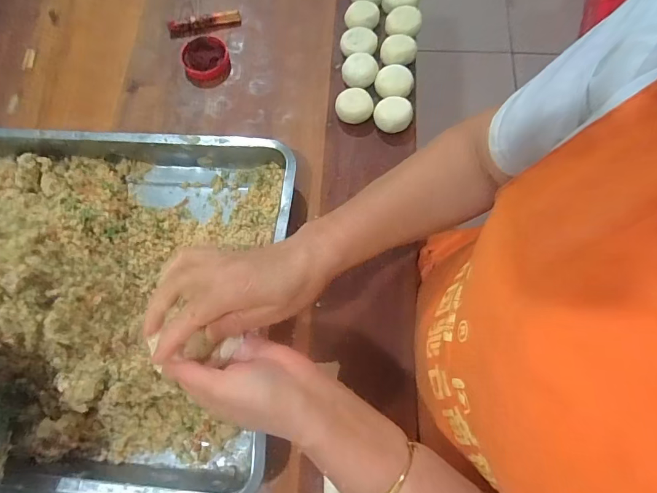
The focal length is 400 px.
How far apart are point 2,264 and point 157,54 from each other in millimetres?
397

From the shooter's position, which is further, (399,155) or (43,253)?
(399,155)

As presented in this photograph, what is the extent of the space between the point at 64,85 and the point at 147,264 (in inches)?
13.86

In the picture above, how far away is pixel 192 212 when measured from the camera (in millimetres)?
510

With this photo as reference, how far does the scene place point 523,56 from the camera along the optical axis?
1.407 m

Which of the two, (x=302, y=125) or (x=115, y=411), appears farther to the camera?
(x=302, y=125)

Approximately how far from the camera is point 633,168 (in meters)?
0.201

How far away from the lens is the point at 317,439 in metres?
0.277

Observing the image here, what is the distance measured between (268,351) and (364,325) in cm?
16.0

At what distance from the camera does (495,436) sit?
25.1cm

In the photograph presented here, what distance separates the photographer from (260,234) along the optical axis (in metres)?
0.462

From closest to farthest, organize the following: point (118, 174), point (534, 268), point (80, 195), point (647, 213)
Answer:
point (647, 213) → point (534, 268) → point (80, 195) → point (118, 174)

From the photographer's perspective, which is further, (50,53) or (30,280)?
(50,53)

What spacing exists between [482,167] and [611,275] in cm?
22.1

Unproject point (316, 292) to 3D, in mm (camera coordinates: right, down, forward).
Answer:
(-10, 38, 337)

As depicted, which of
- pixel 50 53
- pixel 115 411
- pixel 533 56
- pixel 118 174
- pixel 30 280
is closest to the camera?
pixel 30 280

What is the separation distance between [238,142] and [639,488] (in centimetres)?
46.3

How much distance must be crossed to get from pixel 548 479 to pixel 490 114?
300 millimetres

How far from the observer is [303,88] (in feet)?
1.913

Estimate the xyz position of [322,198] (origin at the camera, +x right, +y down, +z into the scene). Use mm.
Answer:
(-8, -62, 518)

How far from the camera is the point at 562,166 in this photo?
0.245 metres

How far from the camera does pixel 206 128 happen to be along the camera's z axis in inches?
21.29

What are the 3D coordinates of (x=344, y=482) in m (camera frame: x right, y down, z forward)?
(0.011, 0.165, 0.282)
